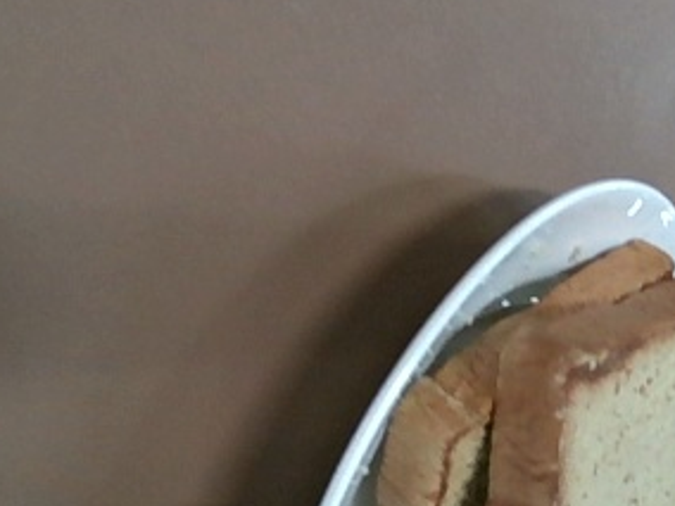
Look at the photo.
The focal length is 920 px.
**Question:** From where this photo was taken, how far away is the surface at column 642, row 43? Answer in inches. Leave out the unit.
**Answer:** 12.2

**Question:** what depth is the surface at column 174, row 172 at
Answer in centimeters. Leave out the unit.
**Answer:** 17.7

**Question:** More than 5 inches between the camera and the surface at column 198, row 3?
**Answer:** Yep.

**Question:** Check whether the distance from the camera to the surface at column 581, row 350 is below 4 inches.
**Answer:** Nope.

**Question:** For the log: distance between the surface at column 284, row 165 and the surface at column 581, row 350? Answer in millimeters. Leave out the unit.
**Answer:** 76

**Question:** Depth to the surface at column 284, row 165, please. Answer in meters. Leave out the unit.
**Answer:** 0.198

